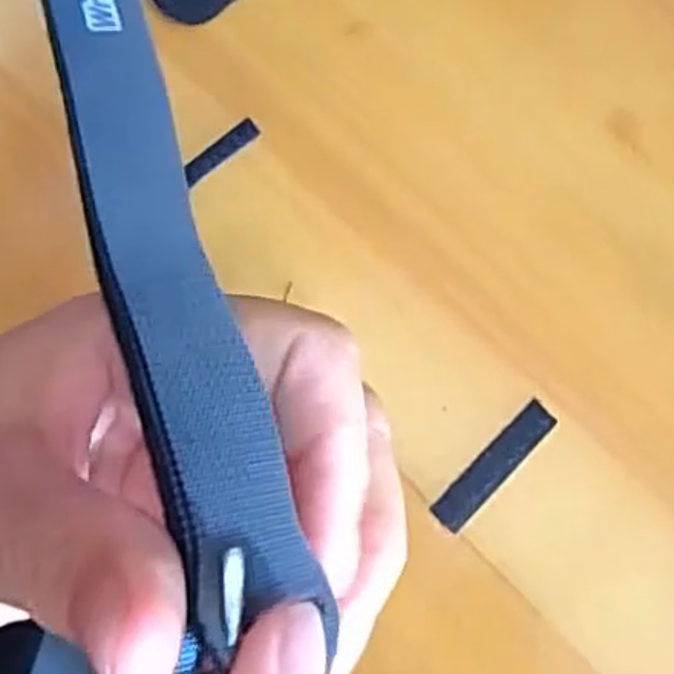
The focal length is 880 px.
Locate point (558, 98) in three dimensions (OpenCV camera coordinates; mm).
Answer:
(81, -87, 308)

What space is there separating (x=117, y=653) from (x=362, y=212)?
20.6cm

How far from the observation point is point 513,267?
0.291 meters

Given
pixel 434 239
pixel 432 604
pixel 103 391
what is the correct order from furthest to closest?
pixel 434 239 → pixel 432 604 → pixel 103 391

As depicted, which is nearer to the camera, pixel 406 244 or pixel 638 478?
pixel 638 478

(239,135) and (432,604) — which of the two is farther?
(239,135)

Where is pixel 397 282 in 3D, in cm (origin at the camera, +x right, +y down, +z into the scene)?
(2.1, -1.9, 29.5)

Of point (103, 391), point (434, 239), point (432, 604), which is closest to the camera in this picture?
point (103, 391)

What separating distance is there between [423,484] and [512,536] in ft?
0.101

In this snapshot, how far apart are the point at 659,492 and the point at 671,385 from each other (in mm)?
33

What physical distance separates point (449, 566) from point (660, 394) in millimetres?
84

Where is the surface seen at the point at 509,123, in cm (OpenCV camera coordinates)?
(6.3, -7.8, 30.8)

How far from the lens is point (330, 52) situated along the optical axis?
1.074 ft

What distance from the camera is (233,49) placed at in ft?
1.087

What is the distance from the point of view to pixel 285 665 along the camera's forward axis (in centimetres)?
13.0

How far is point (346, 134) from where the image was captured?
31.7 centimetres

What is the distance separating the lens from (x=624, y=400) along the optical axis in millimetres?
274

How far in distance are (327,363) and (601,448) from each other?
0.136 metres

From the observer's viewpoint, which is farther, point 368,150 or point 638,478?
point 368,150

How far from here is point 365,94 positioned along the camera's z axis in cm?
32.1

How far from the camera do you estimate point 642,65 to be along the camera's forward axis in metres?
0.308

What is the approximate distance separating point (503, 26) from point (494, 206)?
7.4 cm

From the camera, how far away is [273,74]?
32.7cm
